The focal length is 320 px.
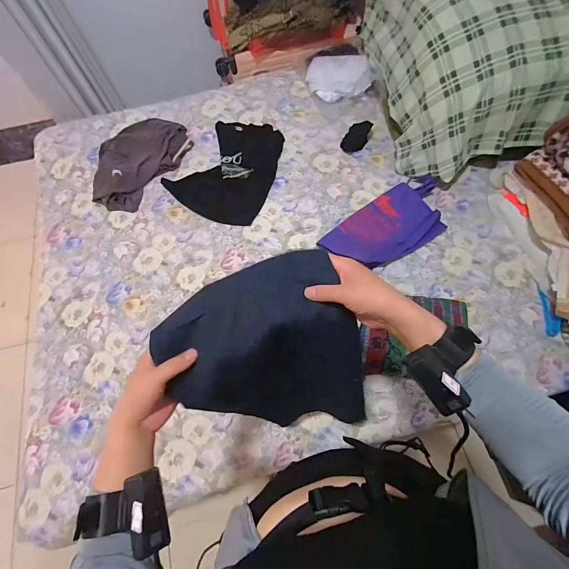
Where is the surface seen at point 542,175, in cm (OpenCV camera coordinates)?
(78.3, -33.0, 95.9)

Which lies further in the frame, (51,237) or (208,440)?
(51,237)

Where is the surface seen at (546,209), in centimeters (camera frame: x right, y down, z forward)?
(79.8, -22.8, 96.4)

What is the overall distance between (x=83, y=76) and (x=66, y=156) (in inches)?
19.41

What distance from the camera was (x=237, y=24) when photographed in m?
1.315

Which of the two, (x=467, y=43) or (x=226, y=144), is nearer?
(x=467, y=43)

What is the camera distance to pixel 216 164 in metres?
1.231

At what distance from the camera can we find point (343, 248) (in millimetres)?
1076

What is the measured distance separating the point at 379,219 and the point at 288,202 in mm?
332

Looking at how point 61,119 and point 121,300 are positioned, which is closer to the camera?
point 121,300

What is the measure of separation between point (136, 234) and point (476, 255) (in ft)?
3.859

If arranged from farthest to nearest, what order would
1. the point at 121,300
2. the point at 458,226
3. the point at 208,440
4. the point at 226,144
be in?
1. the point at 226,144
2. the point at 458,226
3. the point at 121,300
4. the point at 208,440

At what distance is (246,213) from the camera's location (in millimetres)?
1143

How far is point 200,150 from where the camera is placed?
49.84 inches

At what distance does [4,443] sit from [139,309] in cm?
104.8

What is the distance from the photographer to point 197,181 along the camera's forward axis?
120.9 cm

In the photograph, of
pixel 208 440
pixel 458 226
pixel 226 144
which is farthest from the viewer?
pixel 226 144

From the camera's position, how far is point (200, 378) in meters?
0.401

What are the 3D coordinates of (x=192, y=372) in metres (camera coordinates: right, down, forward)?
(-0.116, 0.110, 0.398)

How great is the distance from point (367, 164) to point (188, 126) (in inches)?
29.55

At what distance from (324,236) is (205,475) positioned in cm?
80.4

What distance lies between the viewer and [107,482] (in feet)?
1.066

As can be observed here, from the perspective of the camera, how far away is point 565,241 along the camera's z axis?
0.922 metres
